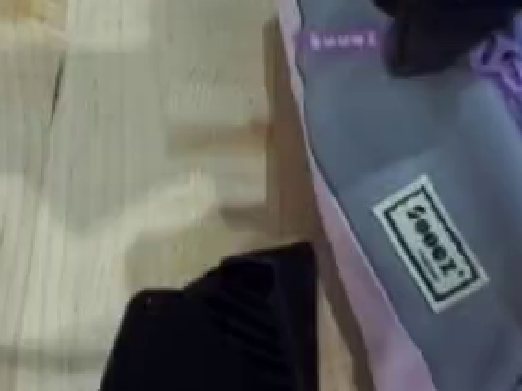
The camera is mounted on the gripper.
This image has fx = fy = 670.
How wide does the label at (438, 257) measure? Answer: 0.8 inches
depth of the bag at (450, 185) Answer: 8.0 inches
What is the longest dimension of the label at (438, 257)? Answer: 1.5 inches
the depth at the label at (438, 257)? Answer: 8.2 inches
